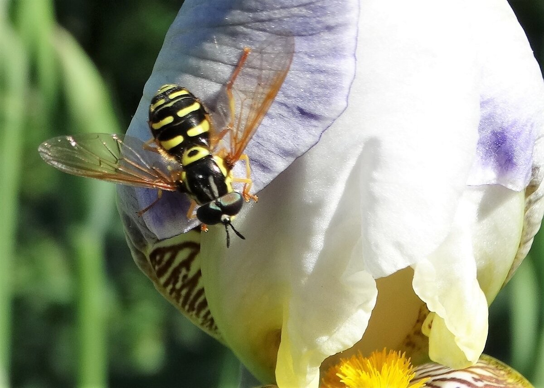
- the hoverfly at (188, 140) z distance from camera: 4.4 inches
- estimated depth of the spot at (268, 62): 4.0 inches
- est. distance the hoverfly at (188, 140) to the spot at (268, 62): 0.5 inches
- measured distance the spot at (138, 127) to the spot at (385, 238): 1.0 inches
- camera-to-spot at (163, 75) distance: 4.3 inches
- the spot at (138, 127) depth estimate: 4.4 inches
